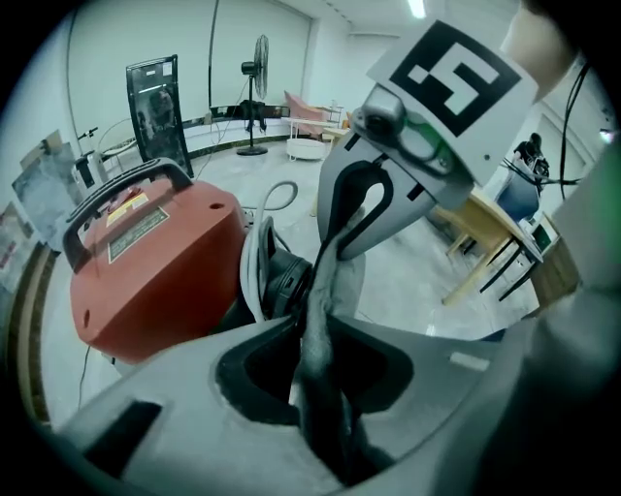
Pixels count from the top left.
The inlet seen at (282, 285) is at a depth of 11 centimetres.
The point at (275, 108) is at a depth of 204 centimetres.
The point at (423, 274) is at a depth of 65 centimetres.
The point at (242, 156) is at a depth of 155 centimetres.
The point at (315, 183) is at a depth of 118 centimetres.
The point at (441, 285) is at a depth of 61 centimetres.
